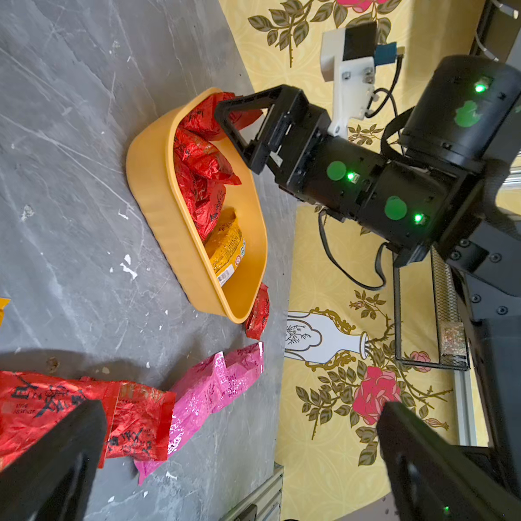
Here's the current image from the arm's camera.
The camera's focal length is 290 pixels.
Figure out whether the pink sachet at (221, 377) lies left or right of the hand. Left, as far as I can tell.
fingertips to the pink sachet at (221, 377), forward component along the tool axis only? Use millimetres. Around 200 mm forward.
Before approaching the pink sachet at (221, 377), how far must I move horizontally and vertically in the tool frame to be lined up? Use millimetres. The gripper should go 18 mm left and 210 mm down.
